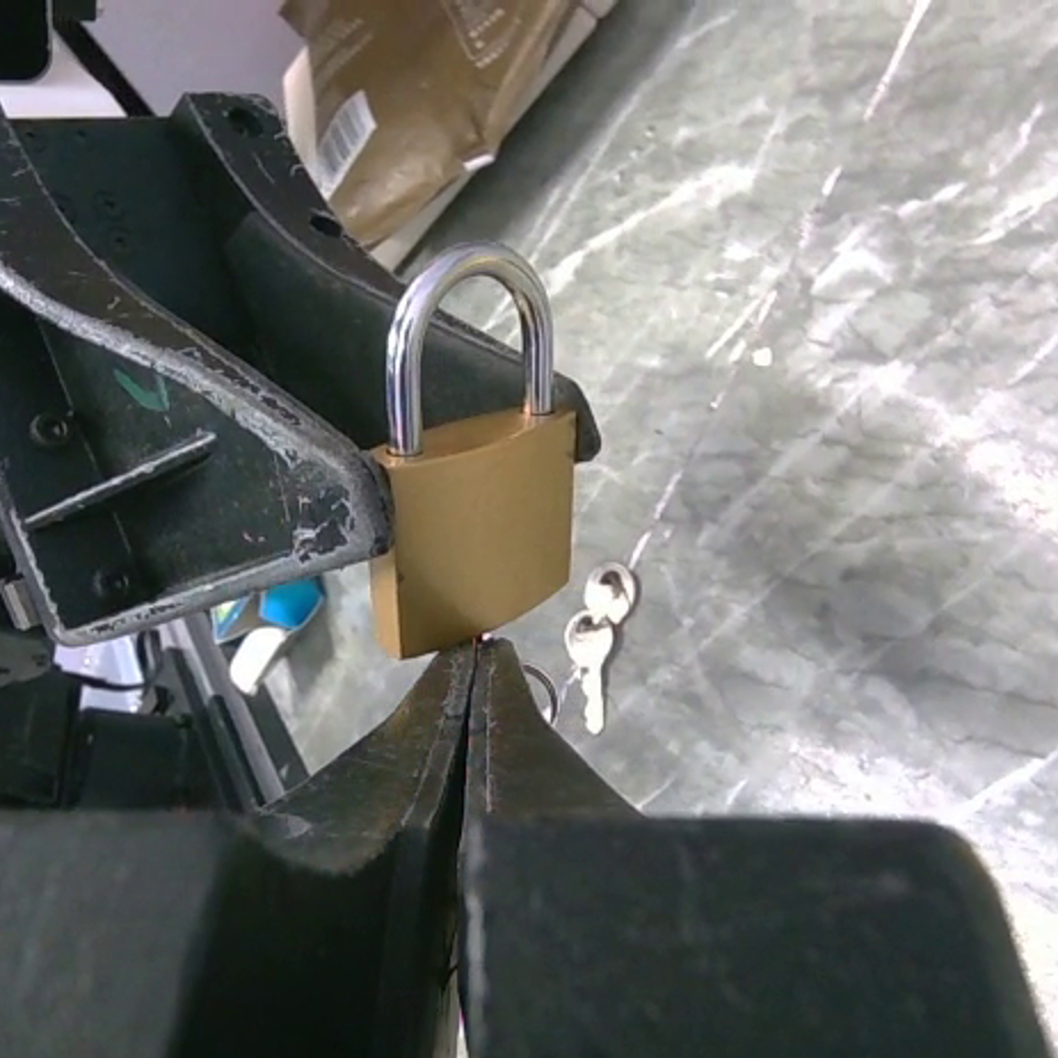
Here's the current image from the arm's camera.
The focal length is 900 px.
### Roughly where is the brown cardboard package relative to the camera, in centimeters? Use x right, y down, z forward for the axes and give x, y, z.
(-4.1, -20.7, 40.4)

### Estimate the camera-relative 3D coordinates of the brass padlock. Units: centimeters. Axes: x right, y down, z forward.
(-0.5, 0.2, 13.2)

